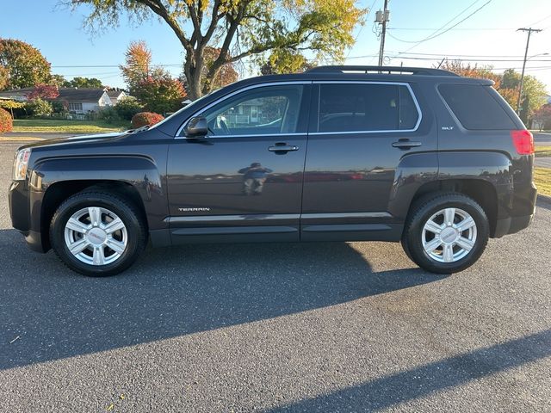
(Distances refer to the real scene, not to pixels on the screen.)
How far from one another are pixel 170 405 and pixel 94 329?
107 cm

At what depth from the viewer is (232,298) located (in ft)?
10.9

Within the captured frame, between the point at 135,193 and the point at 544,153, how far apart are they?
75.2 feet

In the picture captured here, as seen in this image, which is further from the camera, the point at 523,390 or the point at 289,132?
the point at 289,132

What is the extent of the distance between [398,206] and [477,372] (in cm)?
169

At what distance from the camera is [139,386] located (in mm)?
2244

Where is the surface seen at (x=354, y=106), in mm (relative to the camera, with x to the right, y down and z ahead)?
(782, -996, 3730)

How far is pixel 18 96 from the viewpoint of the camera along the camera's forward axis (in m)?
56.0

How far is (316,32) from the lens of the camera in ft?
67.5

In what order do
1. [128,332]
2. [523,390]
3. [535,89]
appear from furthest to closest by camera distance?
1. [535,89]
2. [128,332]
3. [523,390]

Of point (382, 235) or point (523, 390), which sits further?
point (382, 235)

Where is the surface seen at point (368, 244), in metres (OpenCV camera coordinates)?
(1.16, 0.48, 4.72)

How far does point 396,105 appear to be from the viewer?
375cm

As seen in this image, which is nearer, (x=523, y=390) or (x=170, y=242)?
(x=523, y=390)

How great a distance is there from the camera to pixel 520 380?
2.37 metres

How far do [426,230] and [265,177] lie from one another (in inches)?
68.0

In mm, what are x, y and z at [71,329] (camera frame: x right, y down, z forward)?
(-1519, 921, 2803)

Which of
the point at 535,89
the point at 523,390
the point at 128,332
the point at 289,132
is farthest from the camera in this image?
the point at 535,89

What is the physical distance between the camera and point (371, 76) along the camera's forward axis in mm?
3771

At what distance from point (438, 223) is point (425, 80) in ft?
4.79

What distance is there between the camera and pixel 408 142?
363cm

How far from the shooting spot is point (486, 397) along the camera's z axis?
2.22 metres

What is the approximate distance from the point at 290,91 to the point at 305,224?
4.35 feet
